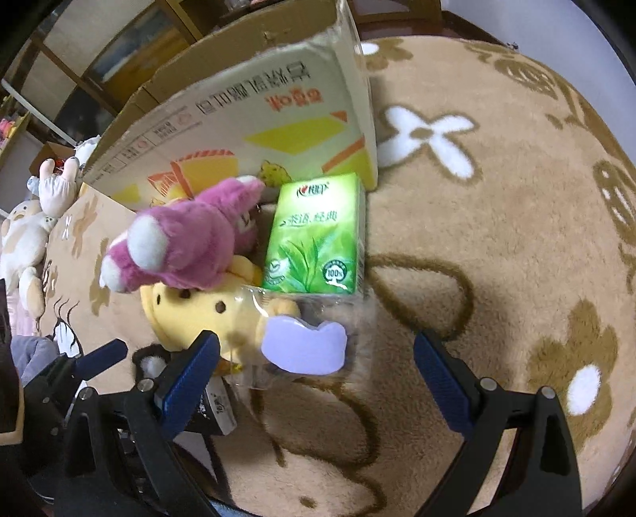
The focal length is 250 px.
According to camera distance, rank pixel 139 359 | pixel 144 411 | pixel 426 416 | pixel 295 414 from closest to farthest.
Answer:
pixel 144 411 → pixel 426 416 → pixel 295 414 → pixel 139 359

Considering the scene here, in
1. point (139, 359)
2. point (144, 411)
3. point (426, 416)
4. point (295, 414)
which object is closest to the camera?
point (144, 411)

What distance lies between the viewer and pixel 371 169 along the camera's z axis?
0.449 feet

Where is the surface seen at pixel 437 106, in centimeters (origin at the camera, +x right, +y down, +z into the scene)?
(10.3, -13.4, 15.9)

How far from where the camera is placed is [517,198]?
0.395ft

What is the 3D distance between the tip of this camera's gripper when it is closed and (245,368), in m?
0.05

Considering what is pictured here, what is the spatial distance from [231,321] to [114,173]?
0.15 m

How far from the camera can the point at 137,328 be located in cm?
19.7

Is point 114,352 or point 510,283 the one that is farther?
point 114,352

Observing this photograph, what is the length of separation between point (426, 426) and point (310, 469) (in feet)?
0.26

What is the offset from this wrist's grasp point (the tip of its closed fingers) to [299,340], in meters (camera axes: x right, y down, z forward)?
(-0.010, 0.000, -0.015)

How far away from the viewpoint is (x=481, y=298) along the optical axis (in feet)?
0.38

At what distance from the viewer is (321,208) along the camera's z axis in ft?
0.43

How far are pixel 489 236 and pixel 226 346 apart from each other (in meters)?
0.17

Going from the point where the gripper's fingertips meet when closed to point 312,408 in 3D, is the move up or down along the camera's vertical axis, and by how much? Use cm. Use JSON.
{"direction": "down", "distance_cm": 5.1}

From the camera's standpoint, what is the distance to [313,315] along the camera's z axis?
142 mm

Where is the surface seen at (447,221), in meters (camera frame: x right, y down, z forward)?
(0.080, -0.027, 0.135)

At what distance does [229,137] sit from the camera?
112mm

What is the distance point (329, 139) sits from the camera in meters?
0.11

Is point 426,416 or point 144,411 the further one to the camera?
point 426,416

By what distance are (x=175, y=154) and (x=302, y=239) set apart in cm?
9.8

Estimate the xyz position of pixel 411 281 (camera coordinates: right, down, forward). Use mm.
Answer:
(54, 10, 132)

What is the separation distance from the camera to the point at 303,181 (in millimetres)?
147

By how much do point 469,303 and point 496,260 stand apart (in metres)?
0.03

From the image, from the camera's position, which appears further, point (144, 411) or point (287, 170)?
point (287, 170)

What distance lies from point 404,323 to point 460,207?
81mm

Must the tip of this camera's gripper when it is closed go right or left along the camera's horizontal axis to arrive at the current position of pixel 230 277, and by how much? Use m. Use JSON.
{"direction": "left", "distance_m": 0.049}
